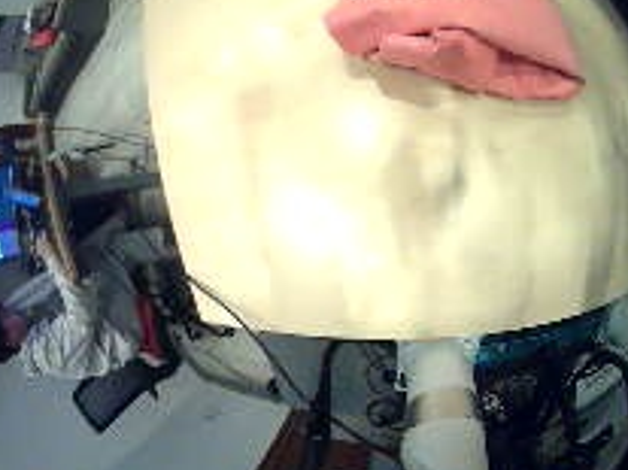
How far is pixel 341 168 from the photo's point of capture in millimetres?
264

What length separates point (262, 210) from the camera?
30.9 centimetres

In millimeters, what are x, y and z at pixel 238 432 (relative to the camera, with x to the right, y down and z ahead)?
(-467, 1362, 1177)

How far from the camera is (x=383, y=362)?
1.531 ft

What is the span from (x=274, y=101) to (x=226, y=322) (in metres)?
0.384

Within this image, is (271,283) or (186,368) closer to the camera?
(271,283)

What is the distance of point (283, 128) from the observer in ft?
0.886

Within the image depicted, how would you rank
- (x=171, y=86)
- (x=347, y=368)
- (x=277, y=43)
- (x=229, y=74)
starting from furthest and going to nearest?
(x=347, y=368), (x=171, y=86), (x=229, y=74), (x=277, y=43)

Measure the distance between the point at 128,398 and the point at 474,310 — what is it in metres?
1.481

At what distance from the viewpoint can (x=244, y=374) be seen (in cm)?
152.0

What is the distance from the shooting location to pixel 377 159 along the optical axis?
250mm

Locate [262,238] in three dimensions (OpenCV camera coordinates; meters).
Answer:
(-0.074, 0.004, 0.321)

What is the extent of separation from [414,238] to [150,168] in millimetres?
1733

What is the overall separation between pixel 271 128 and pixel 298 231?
5.56 inches

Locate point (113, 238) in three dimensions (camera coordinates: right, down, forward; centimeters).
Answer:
(-104.9, 1.4, 91.6)

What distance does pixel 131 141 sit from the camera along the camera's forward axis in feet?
4.324

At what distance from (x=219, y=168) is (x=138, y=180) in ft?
3.219

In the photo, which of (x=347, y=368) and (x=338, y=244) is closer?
(x=338, y=244)

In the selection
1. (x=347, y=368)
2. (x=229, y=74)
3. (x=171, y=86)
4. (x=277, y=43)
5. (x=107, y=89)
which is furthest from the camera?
(x=107, y=89)

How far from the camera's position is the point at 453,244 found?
0.817 feet

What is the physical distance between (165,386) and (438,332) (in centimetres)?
229.4

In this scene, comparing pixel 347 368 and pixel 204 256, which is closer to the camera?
pixel 204 256

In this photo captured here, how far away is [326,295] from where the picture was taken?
31.6cm
